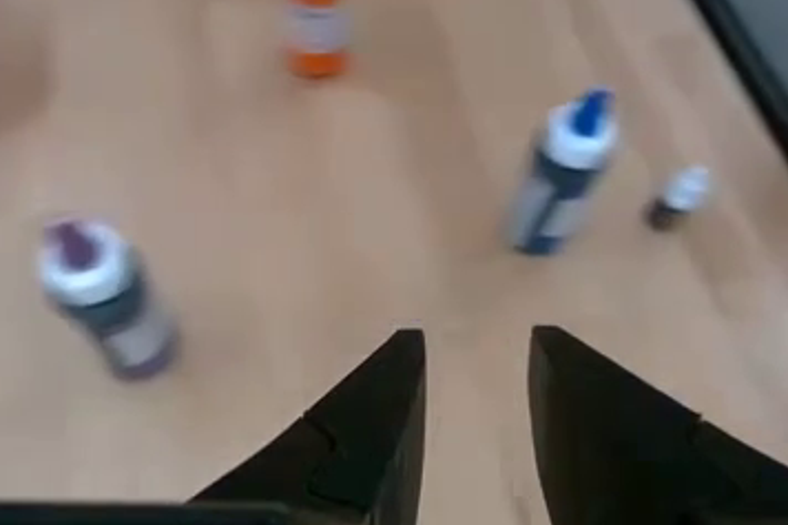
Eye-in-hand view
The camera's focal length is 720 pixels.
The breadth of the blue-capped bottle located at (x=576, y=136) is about 3.1 cm.
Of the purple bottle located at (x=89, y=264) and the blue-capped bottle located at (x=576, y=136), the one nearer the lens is the purple bottle.
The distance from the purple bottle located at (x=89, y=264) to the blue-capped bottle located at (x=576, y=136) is 20.5 cm.
